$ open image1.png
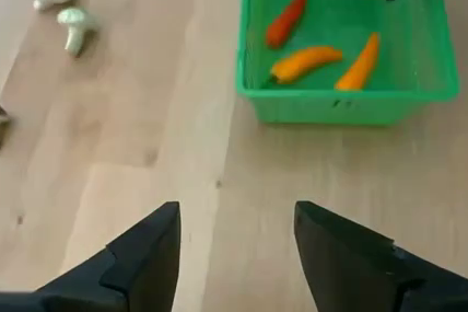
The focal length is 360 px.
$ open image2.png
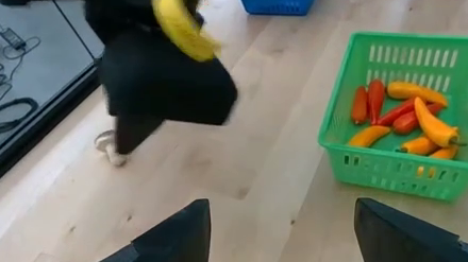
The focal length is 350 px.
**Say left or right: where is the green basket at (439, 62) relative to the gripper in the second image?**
right

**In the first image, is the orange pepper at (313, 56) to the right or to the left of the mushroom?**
right

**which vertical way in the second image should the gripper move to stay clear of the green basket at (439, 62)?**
down

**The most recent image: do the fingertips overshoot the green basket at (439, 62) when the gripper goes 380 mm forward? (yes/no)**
Yes.

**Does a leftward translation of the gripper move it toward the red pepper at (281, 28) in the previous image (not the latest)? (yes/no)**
No.

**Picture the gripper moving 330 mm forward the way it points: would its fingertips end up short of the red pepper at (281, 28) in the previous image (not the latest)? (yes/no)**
No.

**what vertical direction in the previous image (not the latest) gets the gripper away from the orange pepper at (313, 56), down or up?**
down

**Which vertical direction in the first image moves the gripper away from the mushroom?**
down

